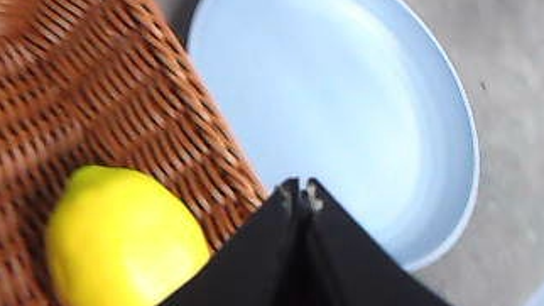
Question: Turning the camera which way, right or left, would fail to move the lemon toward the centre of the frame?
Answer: right

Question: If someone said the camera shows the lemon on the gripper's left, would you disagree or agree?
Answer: agree

